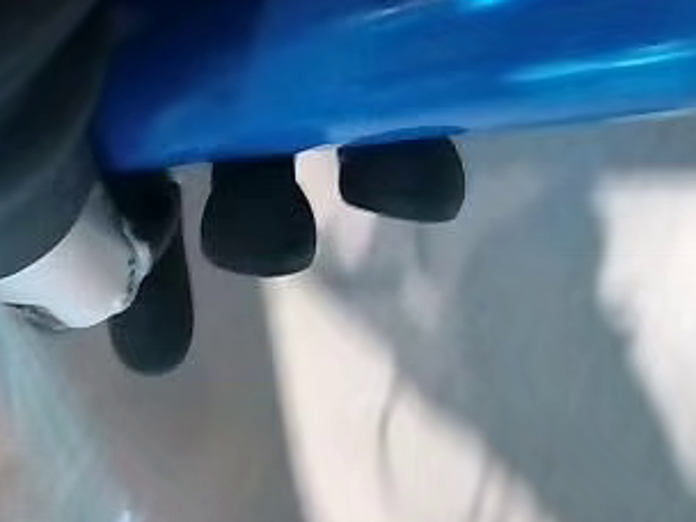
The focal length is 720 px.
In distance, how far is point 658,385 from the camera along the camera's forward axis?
20.07 inches

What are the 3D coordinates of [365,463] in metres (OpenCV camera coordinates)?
(0.013, 0.160, 0.586)

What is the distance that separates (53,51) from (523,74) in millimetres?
49

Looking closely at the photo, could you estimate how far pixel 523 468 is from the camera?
0.547 m

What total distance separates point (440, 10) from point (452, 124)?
15mm

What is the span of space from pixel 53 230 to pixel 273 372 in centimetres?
51.8

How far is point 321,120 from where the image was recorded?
0.312 feet

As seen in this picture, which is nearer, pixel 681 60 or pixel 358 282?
pixel 681 60

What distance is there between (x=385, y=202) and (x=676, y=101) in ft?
0.176

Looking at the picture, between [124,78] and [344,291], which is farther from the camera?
[344,291]

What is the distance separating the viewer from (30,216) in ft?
0.258

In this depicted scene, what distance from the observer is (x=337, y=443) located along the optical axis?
591mm

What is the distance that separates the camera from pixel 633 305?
501mm

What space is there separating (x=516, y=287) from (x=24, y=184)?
0.465m

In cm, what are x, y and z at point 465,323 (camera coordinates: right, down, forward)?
(7.7, 4.4, 53.1)

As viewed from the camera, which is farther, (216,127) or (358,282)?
(358,282)

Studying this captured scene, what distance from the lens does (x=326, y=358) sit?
22.55 inches

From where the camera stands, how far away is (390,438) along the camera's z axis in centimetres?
57.3

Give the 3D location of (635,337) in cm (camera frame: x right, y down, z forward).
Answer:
(17.1, 4.8, 50.5)

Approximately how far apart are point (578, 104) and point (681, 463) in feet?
1.606

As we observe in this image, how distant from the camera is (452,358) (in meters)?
0.541
